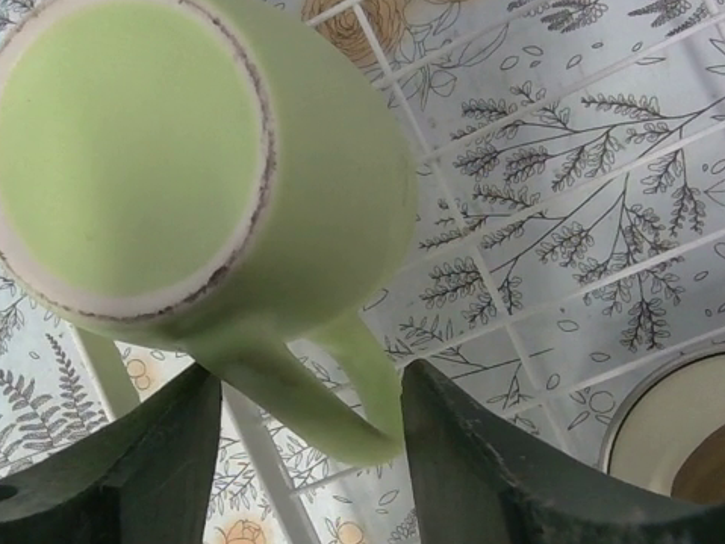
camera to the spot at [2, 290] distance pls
The camera is 0.275m from the spot at [2, 290].
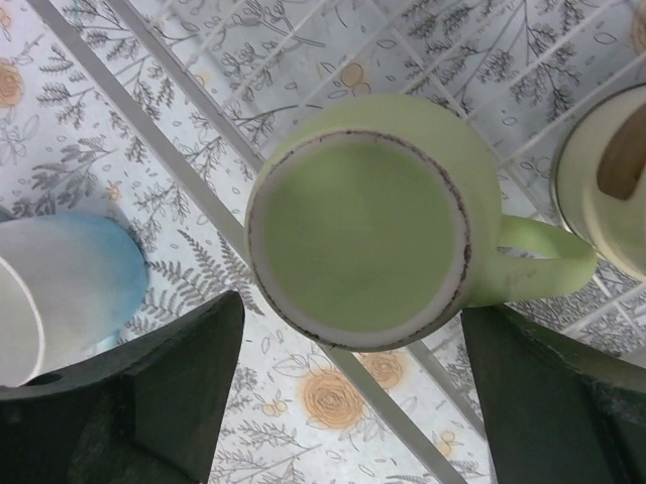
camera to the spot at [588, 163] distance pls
The camera is 0.152m from the spot at [588, 163].
